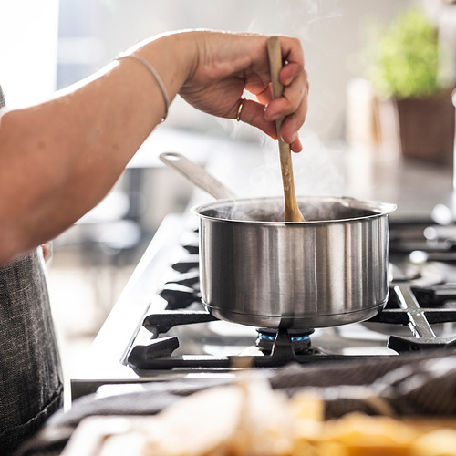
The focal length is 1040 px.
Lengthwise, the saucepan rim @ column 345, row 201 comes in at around 8.0 inches.
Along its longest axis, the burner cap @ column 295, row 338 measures 2.1 inches.
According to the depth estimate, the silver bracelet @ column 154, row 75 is 35.6 inches from the camera.
